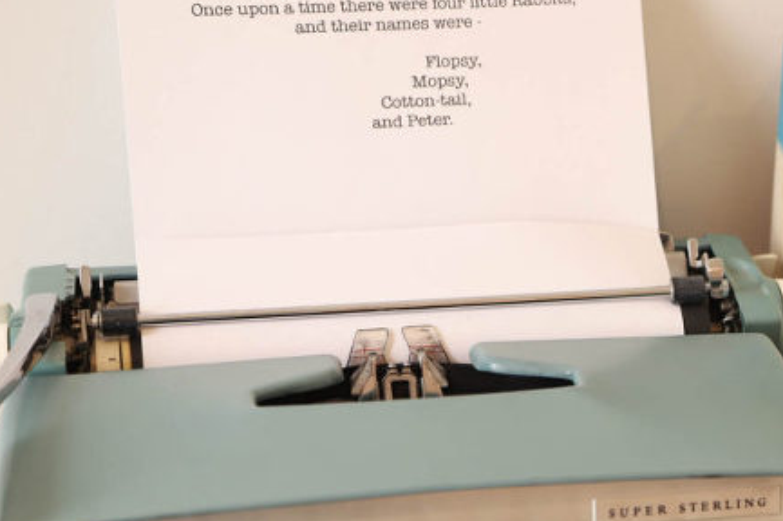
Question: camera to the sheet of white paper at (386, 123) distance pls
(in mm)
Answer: 886 mm

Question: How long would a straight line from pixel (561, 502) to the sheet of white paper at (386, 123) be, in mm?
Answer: 207 mm

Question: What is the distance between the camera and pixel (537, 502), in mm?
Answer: 764 mm

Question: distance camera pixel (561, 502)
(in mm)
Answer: 766 mm

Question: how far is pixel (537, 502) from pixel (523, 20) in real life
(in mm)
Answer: 237 mm

